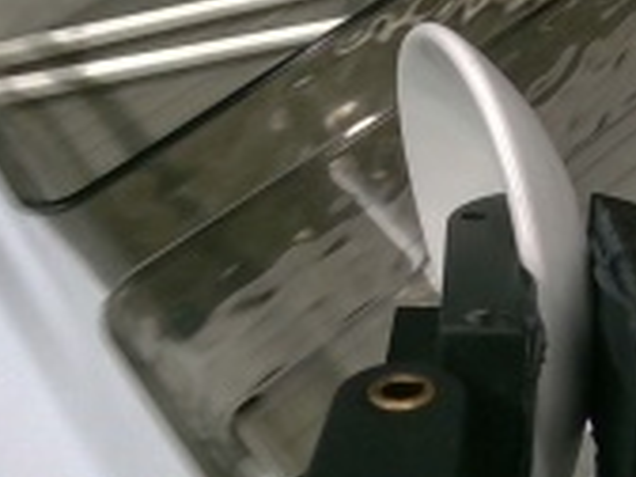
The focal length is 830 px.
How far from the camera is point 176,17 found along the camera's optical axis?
0.32 m

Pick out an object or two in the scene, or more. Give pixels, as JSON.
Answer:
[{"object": "white spoon", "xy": [501, 176]}]

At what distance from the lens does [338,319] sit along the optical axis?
0.24 m

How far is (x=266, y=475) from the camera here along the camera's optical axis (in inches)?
8.95

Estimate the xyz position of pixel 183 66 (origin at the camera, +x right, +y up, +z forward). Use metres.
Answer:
(-0.047, 0.064, 0.313)

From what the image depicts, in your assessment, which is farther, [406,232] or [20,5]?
[20,5]

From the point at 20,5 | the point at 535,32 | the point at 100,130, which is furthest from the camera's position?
the point at 20,5

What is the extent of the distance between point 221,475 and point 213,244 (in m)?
0.07

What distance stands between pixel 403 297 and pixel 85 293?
0.325ft

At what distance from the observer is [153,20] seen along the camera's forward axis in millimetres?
321

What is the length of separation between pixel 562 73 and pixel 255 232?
9.9 cm

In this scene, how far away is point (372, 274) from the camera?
0.770 ft

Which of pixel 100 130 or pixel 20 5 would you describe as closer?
pixel 100 130

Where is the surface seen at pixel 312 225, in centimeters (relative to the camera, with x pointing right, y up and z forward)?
(0.0, 0.3, 20.1)

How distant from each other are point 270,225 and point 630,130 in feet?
0.45

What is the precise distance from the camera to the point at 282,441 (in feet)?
0.76

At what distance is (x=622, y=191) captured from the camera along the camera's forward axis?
0.25 metres

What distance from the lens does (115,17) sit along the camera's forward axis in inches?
13.09
